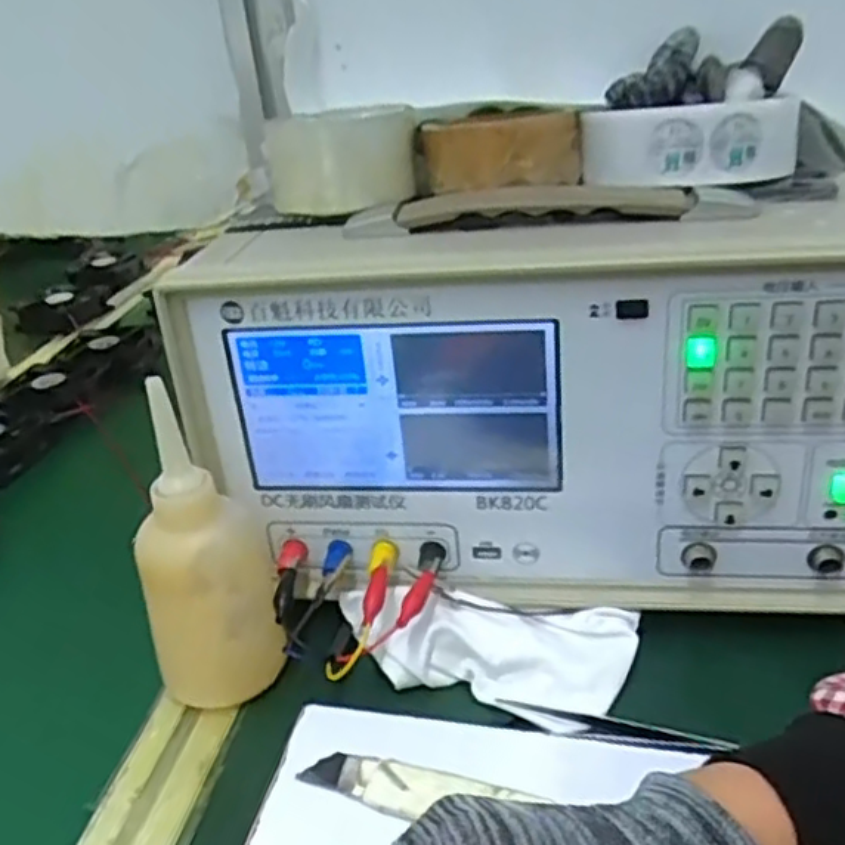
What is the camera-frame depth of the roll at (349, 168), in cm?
47.4
